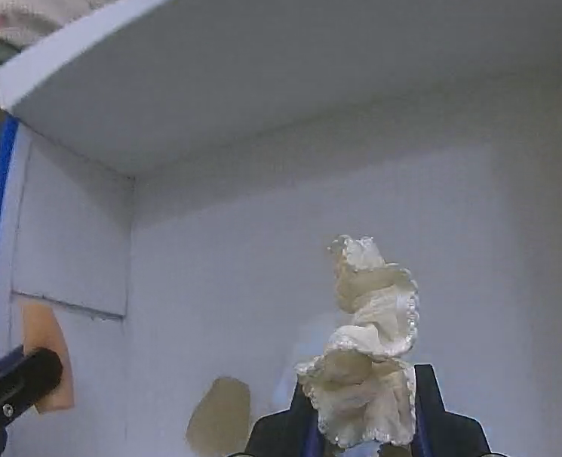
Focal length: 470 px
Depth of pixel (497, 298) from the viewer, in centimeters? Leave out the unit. 20.0
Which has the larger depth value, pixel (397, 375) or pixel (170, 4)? pixel (170, 4)
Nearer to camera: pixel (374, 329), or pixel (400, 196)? pixel (374, 329)
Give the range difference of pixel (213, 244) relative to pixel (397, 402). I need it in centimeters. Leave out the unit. 20.0
